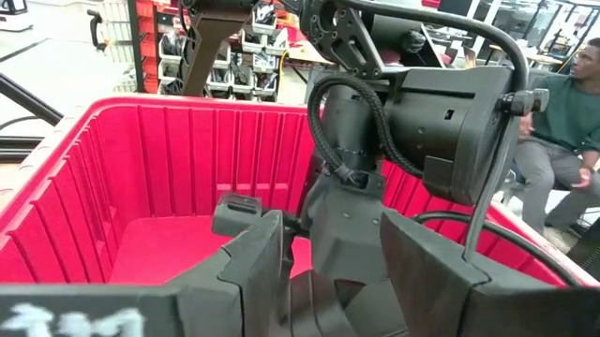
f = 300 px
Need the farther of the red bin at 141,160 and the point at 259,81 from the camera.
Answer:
The point at 259,81.
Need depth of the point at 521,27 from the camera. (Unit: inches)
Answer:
Approx. 190.1 inches.
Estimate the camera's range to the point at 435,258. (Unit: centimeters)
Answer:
Approx. 6.9 centimeters.
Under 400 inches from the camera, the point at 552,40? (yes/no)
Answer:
Yes.
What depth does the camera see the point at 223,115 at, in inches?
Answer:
Approx. 16.7 inches.
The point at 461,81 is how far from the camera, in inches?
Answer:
Approx. 6.4 inches.
